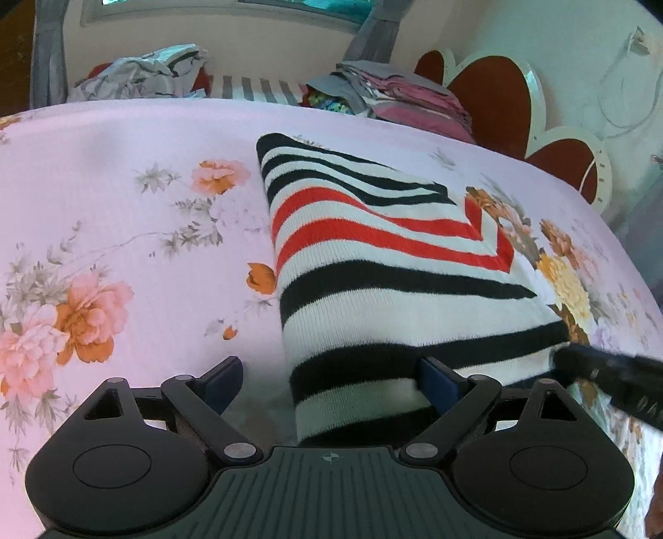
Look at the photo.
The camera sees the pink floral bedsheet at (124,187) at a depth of 0.231 meters.
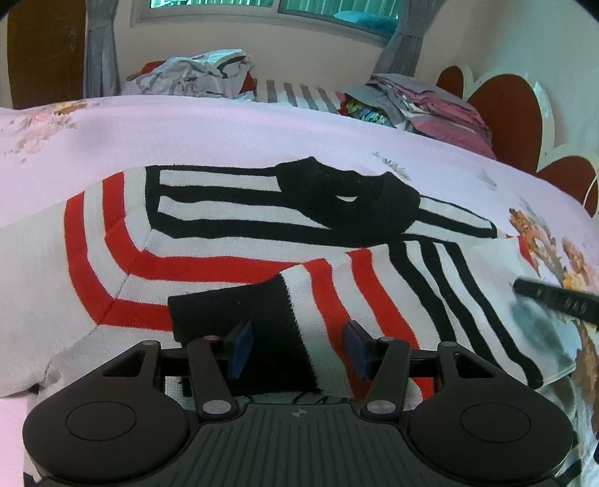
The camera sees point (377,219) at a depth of 0.236 meters.
